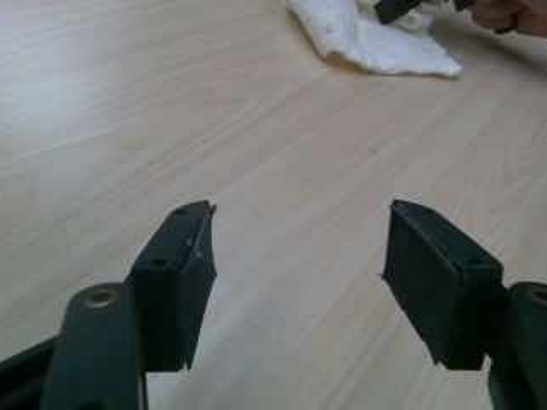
Query: Pick the nearer of pixel column 469, row 383 and the cloth at column 373, row 40.
Result: Pixel column 469, row 383.
Query: Please tell me the depth of pixel column 508, row 125 as seen from the camera.
Result: 31.3 cm.
Query: How far is pixel column 534, row 222 from me, looking through this camera?
Result: 24.3 cm.
Query: Is pixel column 171, row 378 less than 6 cm from the camera? Write 1 for yes and 0 for no.
Result: 0
Query: Which one is more distant from the lens: pixel column 481, row 113 or pixel column 12, row 210?
Result: Pixel column 481, row 113.
Query: I'd like the distance from the camera to pixel column 361, row 69.
Result: 31.8 cm.
Query: Estimate the real-world distance between the cloth at column 373, row 40 and pixel column 481, row 113.
Result: 12.0 cm.
